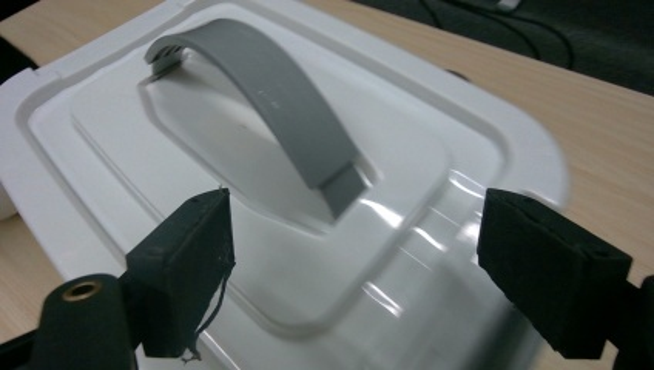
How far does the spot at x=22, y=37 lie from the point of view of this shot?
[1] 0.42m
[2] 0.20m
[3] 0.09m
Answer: 1
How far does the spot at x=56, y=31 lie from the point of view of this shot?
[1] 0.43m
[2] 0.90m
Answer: 1
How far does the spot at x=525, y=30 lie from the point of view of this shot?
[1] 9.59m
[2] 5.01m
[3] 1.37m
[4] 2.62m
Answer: 3
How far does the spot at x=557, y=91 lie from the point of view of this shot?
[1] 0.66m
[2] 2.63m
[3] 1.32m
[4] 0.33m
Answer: 4
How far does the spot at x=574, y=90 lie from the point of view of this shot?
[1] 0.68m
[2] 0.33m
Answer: 2
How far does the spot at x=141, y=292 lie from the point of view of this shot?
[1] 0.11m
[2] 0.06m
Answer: 2
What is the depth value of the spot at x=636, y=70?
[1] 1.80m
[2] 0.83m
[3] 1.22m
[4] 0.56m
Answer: 3
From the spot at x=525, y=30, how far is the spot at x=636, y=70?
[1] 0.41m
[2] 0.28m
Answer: 1
